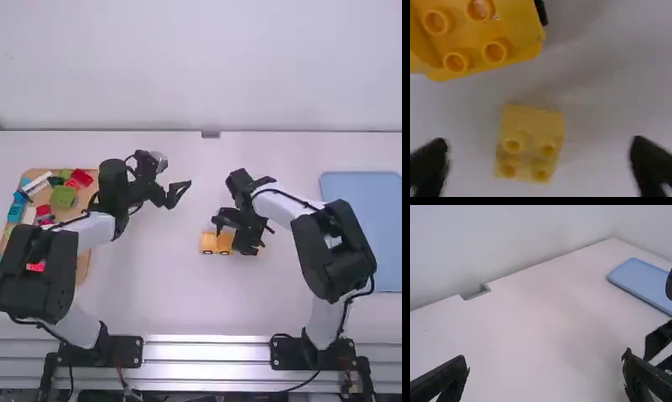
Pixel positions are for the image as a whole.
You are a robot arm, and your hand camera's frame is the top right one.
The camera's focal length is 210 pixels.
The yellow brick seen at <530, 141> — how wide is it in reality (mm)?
31mm.
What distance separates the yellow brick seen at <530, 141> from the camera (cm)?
10cm.
